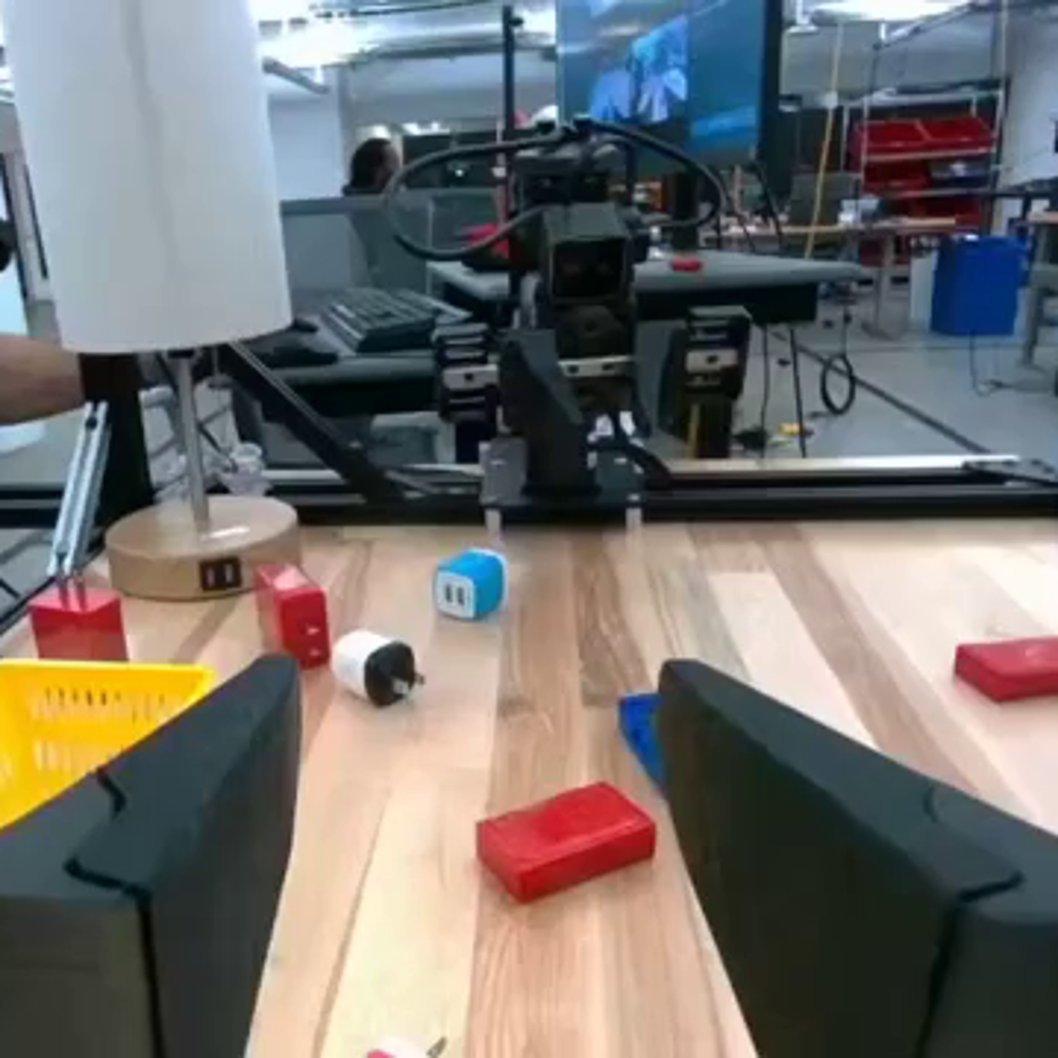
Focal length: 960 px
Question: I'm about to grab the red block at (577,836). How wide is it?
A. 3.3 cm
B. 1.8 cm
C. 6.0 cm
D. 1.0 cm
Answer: A.

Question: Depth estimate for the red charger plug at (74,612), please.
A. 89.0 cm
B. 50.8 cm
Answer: B.

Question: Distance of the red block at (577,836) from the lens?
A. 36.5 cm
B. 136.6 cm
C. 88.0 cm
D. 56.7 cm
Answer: A.

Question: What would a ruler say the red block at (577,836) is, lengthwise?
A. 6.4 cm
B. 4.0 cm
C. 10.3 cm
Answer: A.

